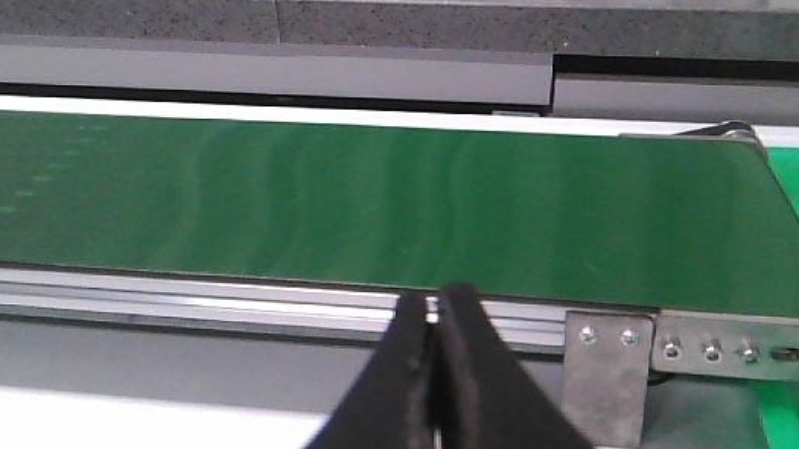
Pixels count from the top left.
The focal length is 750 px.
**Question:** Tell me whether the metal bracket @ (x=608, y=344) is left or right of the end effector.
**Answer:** Right

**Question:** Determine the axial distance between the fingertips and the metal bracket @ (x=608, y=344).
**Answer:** About 15.4 cm

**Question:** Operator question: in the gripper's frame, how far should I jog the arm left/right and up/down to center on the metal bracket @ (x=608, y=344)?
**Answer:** Right by 6.7 cm, down by 11.0 cm

